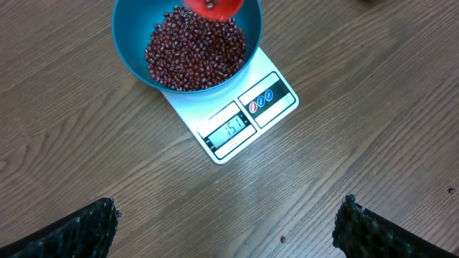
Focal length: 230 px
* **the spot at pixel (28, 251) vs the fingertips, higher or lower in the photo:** Lower.
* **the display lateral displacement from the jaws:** 0.3 centimetres to the left.
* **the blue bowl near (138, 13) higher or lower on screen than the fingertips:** Higher.
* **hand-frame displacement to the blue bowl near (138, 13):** 11.6 centimetres to the left; 7.5 centimetres up; 25.3 centimetres forward.
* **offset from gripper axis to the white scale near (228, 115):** 0.3 centimetres to the left; 5.5 centimetres down.
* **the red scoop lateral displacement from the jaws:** 0.4 centimetres to the left.
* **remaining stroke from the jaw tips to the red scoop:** 16.2 centimetres.
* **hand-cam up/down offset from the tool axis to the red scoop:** 7.5 centimetres up.
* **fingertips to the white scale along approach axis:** 23.4 centimetres.
